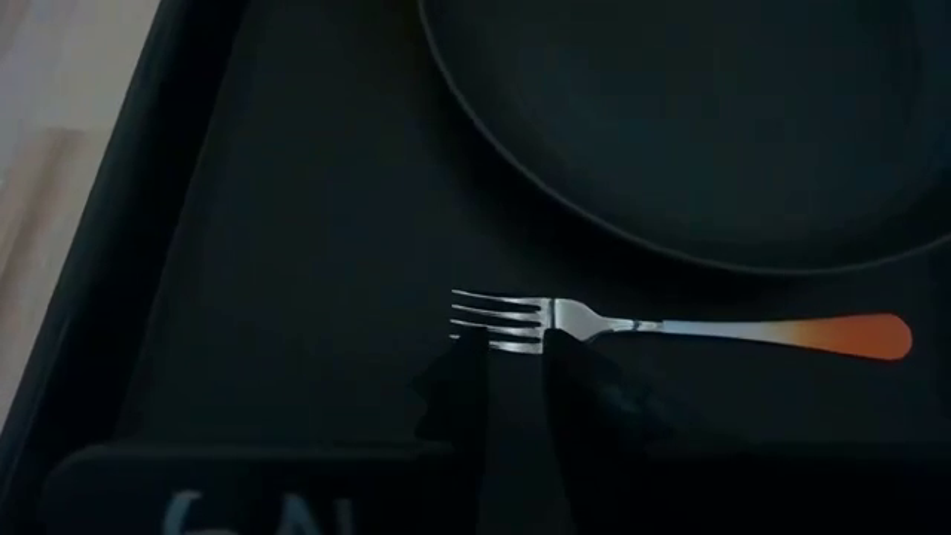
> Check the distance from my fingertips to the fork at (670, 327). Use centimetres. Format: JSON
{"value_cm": 9.9}
